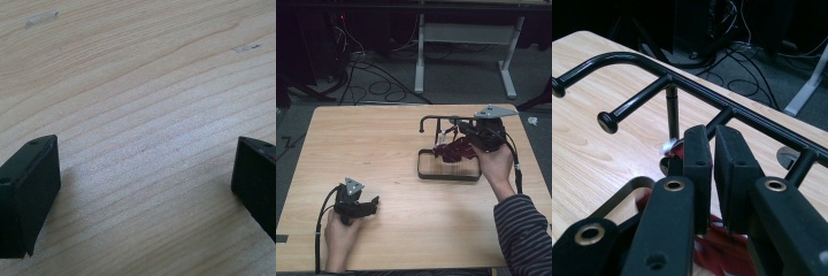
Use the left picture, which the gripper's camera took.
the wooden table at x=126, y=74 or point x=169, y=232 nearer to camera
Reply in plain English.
Checking the wooden table at x=126, y=74 against point x=169, y=232, the one with less depth is point x=169, y=232.
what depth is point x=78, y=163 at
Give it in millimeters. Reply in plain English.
Along the camera's viewing axis, point x=78, y=163 is 109 millimeters out.
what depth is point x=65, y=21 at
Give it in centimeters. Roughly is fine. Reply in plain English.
From the lens, point x=65, y=21 is about 15 centimeters away.
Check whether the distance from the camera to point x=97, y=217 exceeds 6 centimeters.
Yes
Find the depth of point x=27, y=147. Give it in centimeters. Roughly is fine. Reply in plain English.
Point x=27, y=147 sits 8 centimeters from the camera.
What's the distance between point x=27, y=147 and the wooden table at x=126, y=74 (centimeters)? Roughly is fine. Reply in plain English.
From point x=27, y=147 to the wooden table at x=126, y=74 it is 7 centimeters.
